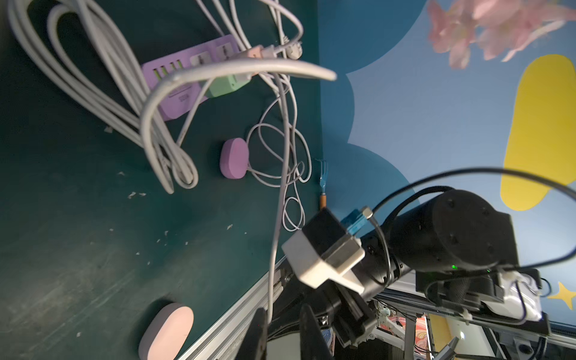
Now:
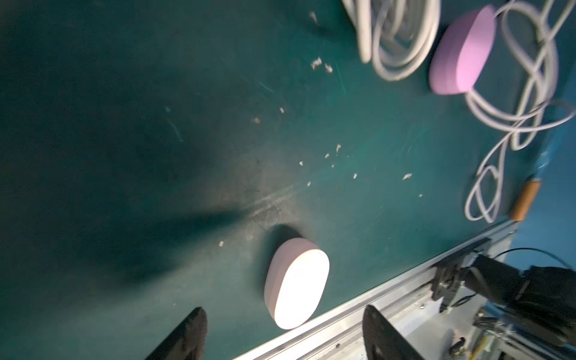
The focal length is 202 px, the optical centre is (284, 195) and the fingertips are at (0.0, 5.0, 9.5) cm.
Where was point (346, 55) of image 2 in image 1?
[154, 182]
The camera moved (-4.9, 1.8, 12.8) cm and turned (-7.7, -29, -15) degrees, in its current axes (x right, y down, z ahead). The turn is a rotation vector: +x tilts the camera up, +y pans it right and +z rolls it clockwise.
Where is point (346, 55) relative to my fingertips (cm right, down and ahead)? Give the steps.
Same point in image 1: (154, 182)
Lens distortion: small, but non-square pixels can throw off triangulation
Depth ≈ 13.2 cm
Right of the camera ≈ 4.1 cm
Down from the camera ≈ -8.6 cm
Offset = (right, down, depth) − fingertips = (4.1, -8.6, 13.2) − (0.0, 5.0, 9.5) = (4.1, -13.6, 3.7) cm
Would closing now pinch that exact spot? no
